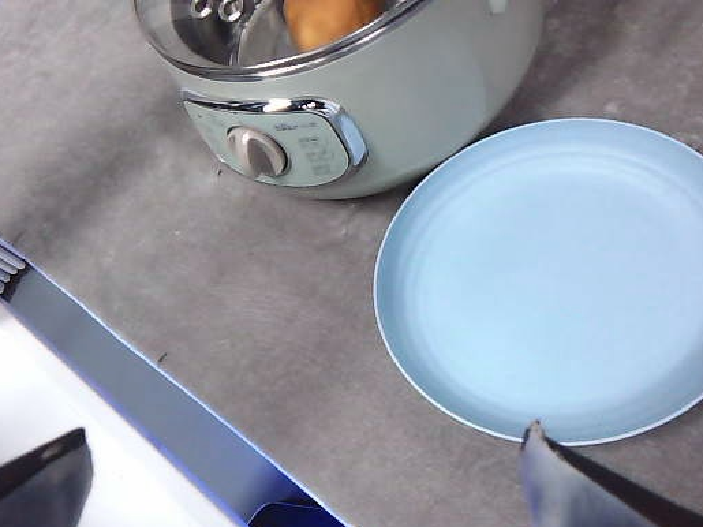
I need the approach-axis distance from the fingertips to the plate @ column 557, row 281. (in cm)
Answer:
22.8 centimetres.
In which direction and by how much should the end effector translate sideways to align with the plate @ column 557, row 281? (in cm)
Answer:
14.5 centimetres to the right.
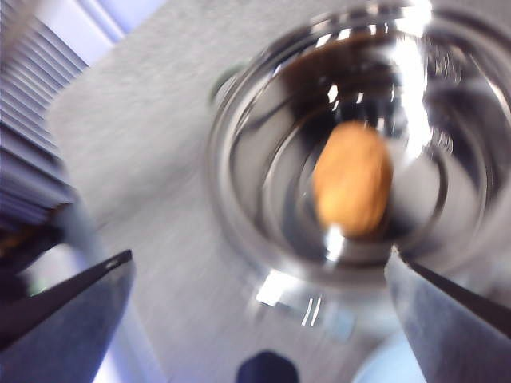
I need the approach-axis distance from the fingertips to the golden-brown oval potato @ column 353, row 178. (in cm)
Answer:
14.3 centimetres.
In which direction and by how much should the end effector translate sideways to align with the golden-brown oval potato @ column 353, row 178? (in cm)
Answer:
7.0 centimetres to the right.
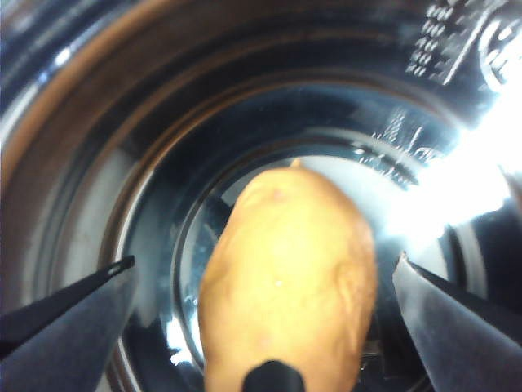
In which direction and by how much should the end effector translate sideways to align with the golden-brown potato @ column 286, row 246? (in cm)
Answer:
0.6 centimetres to the right.
